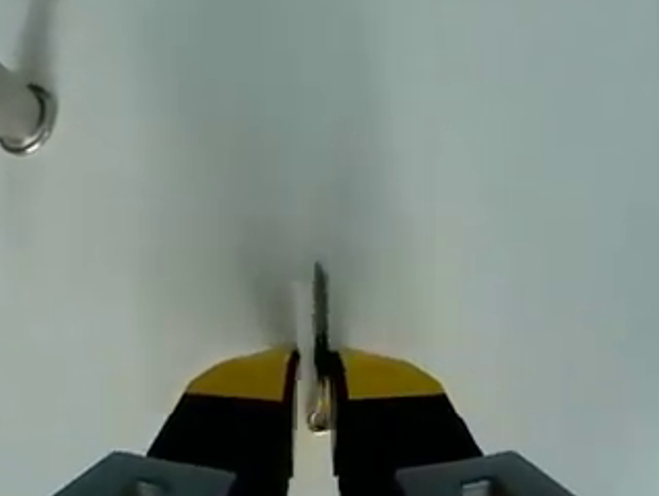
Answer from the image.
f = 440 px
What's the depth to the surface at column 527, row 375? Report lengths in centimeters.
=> about 13.9 cm
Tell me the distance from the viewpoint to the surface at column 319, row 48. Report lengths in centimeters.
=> about 13.9 cm
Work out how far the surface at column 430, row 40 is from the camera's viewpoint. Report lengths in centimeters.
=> about 14.4 cm
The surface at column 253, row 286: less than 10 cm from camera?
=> no
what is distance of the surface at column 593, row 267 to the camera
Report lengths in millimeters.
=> about 144 mm
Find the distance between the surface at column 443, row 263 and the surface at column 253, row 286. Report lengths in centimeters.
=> about 6.0 cm
